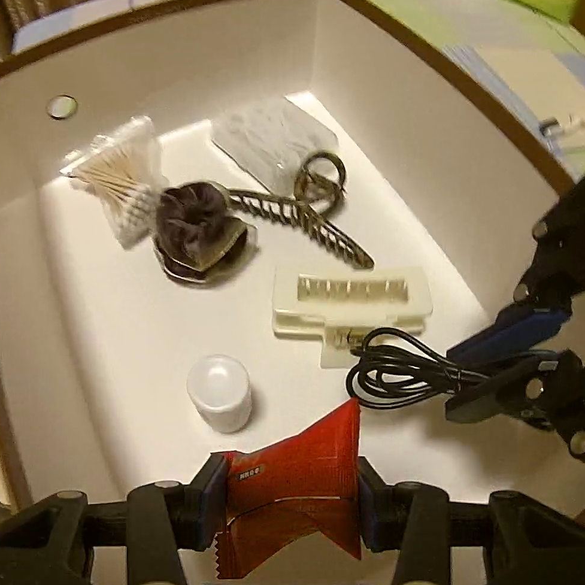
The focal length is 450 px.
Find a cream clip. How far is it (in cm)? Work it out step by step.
Pixel: (352, 309)
Edges: (272, 316), (429, 318)
Size in the image = √((429 − 272)² + (318 − 316)²) = 157 px
Actual size ≈ 8.7 cm
Distance = focal length × actual size ÷ size in the image = 450 × 8.7 ÷ 157 = 24.9 cm
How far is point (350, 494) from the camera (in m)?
0.112
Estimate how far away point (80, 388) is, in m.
0.225
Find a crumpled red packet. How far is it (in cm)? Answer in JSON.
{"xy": [293, 485], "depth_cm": 11.8}
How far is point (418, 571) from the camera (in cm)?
6.5
